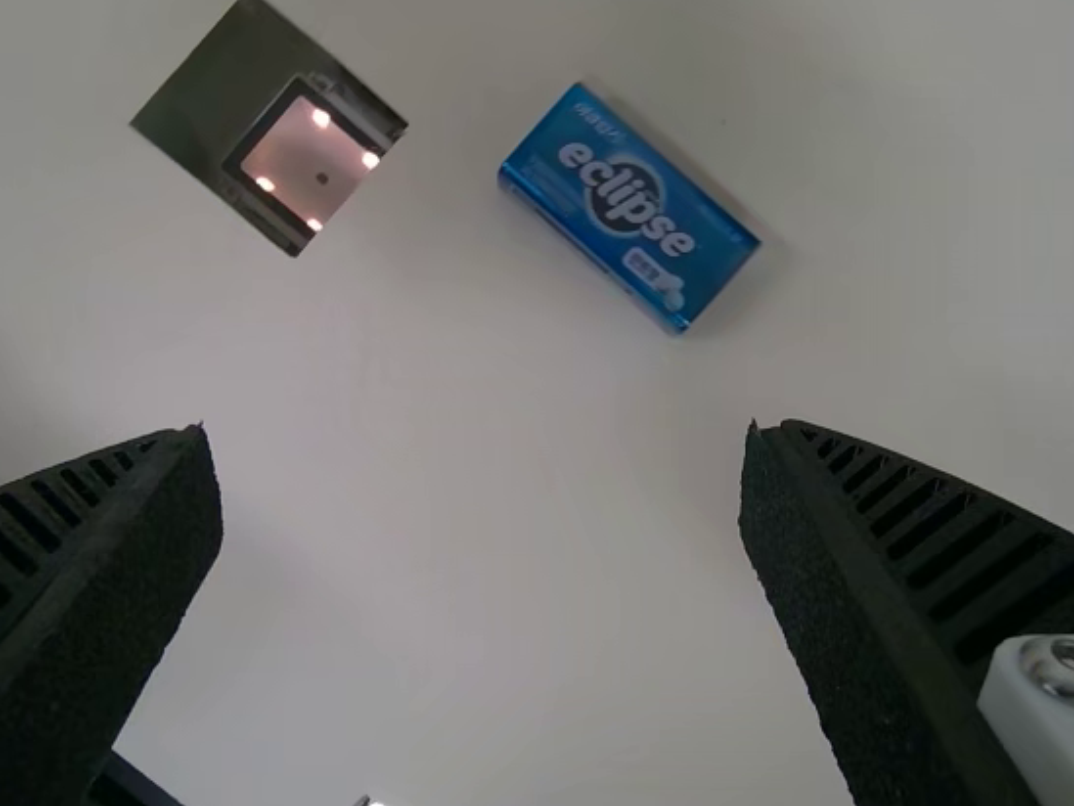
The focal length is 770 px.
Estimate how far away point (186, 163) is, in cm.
24.8
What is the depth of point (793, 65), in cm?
25.5
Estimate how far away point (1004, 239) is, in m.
0.258
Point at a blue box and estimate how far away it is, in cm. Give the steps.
Location: (583, 171)
Opposite edges: (534, 127), (718, 288)
Apparent size = sqrt((718 - 534)^2 + (288 - 127)^2) = 244 px
Physical size ≈ 7.5 cm
Depth = focal length * physical size / apparent size = 770 * 7.5 / 244 = 23.7 cm
